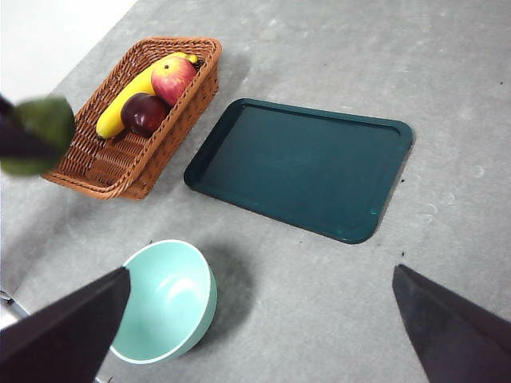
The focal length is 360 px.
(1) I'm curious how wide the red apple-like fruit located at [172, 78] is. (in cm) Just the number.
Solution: 7.0
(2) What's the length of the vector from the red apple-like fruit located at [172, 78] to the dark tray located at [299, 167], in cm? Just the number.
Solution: 23.2
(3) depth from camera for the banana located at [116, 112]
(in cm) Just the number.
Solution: 54.9
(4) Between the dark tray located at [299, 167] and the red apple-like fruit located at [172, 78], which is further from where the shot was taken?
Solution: red apple-like fruit
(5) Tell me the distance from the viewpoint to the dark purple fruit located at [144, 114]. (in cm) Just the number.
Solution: 50.9
